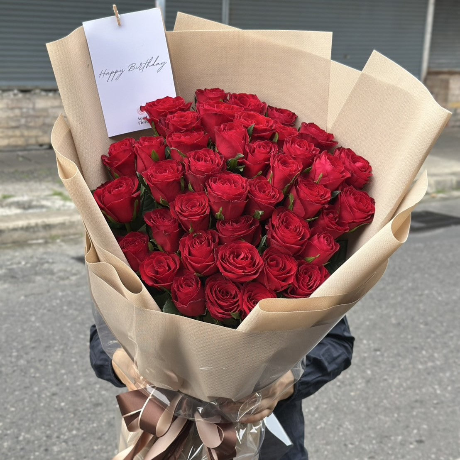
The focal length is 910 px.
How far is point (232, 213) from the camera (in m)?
1.076
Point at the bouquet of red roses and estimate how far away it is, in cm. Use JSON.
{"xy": [231, 203], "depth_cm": 106.0}
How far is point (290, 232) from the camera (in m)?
1.049
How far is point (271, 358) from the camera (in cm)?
105.3
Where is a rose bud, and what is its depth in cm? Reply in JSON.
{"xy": [164, 109], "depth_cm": 114.9}
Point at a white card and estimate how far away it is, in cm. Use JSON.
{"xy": [129, 66], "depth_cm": 119.2}
